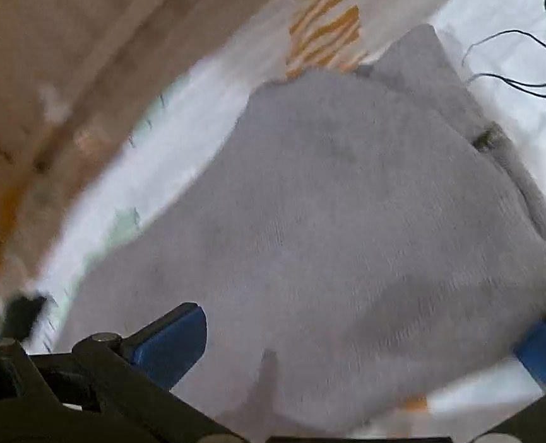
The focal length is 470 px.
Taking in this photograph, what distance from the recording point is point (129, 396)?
0.072 metres

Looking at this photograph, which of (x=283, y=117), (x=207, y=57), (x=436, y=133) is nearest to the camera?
(x=436, y=133)

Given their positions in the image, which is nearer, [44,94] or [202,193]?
[202,193]

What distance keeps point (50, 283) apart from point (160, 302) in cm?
64.8

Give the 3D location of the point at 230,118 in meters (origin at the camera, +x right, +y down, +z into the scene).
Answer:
(-0.050, -0.115, 0.520)

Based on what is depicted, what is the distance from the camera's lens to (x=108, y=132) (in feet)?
4.092

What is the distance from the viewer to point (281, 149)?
9.91 inches

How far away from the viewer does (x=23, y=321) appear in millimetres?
725

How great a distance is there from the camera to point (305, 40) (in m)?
0.467

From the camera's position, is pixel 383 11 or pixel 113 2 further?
pixel 113 2

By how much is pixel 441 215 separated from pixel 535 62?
0.306 feet

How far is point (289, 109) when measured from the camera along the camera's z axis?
0.264m

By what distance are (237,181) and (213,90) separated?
420 millimetres

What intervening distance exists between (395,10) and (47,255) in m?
0.914

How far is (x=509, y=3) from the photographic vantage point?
0.694 feet

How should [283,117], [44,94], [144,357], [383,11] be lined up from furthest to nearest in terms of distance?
[44,94] > [383,11] > [283,117] > [144,357]

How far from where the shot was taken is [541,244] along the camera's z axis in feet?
0.345

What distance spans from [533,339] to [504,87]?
0.127 meters

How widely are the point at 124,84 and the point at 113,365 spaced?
1.337 m

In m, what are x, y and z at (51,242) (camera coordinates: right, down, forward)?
(-0.527, 0.054, 1.019)

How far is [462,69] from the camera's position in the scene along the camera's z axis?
0.705 ft

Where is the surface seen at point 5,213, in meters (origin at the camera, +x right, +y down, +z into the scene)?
(-0.913, -0.017, 1.404)

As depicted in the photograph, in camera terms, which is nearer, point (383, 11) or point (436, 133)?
point (436, 133)
